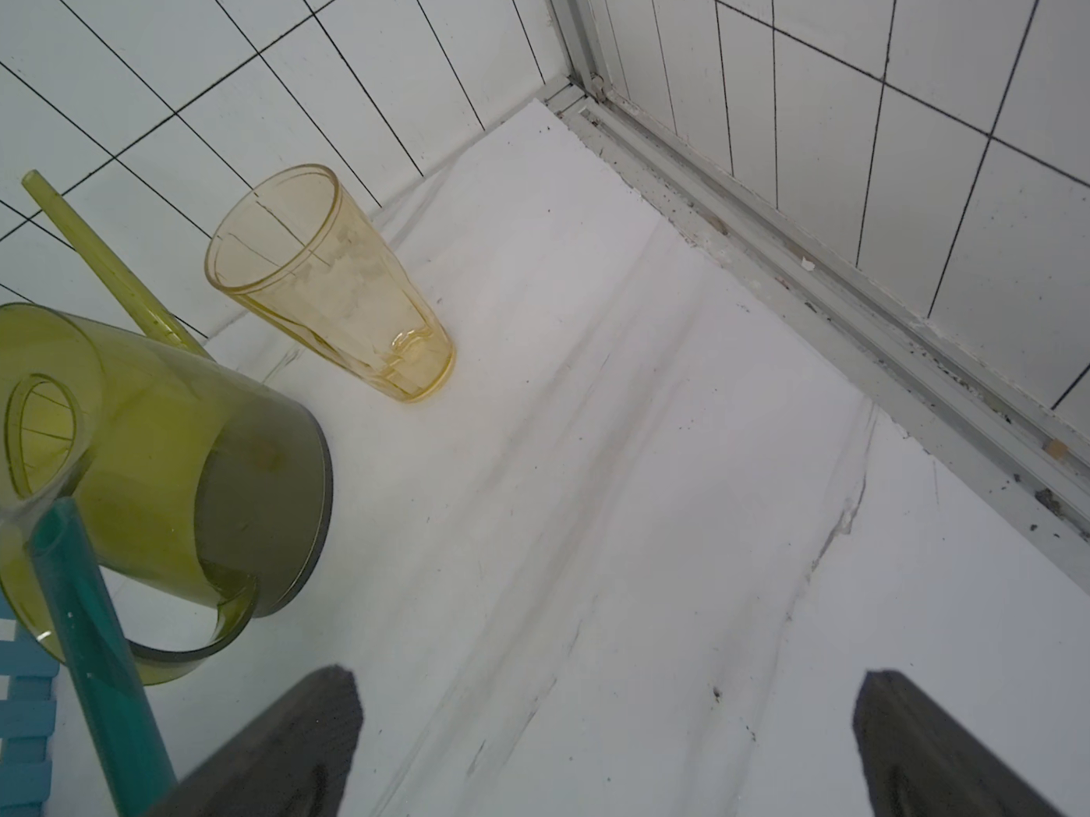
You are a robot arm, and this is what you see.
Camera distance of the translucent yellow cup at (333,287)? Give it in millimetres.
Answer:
279 millimetres
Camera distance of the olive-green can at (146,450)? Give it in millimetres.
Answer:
267 millimetres
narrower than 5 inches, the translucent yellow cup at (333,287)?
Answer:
yes
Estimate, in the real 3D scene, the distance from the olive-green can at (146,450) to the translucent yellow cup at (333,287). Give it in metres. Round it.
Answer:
0.12 metres
